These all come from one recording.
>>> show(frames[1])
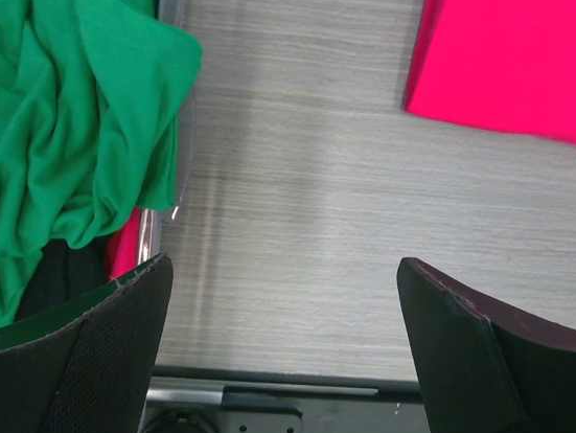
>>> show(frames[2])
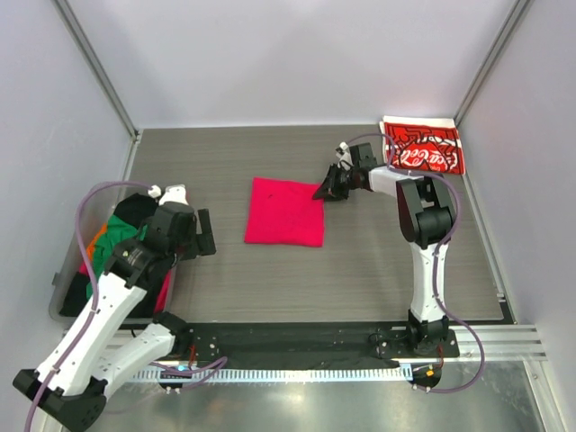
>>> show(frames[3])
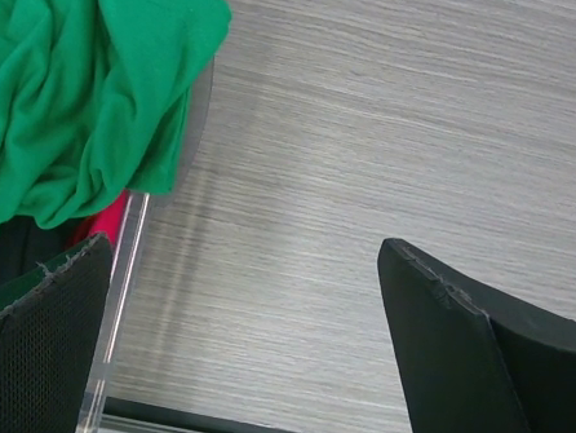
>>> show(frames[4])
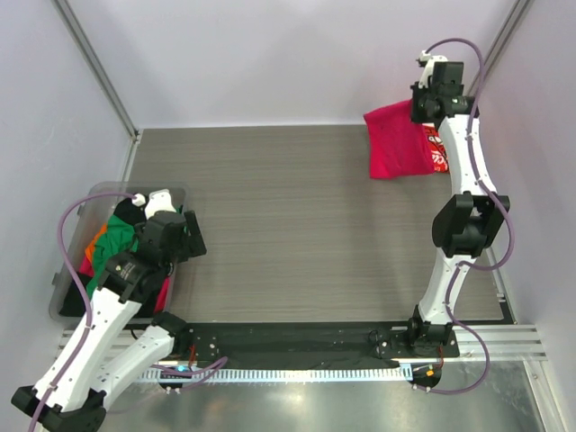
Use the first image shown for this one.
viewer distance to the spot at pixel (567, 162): 342 mm
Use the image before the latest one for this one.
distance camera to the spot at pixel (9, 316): 85 mm
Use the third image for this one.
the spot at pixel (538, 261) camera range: 366 mm
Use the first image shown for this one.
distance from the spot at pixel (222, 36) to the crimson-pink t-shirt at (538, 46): 249 mm
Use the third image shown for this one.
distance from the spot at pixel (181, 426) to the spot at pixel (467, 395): 286 mm
